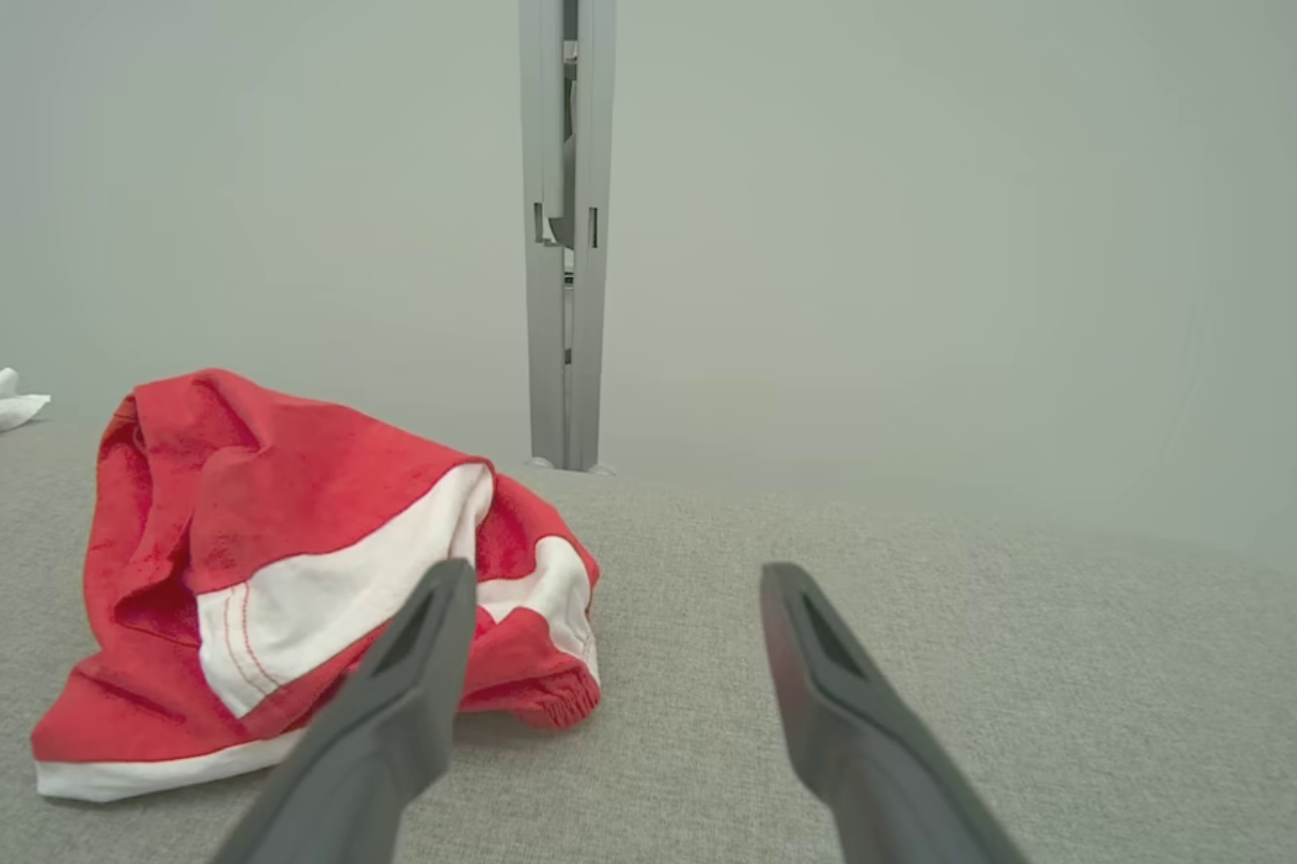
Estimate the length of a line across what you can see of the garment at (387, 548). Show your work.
Real span ≈ 18.1 cm
Edges: (84, 597), (561, 520)
Span in the image = √((561 − 84)² + (597 − 520)²) = 483 px
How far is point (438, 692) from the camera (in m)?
0.088
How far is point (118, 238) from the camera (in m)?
0.758
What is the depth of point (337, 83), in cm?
65.5
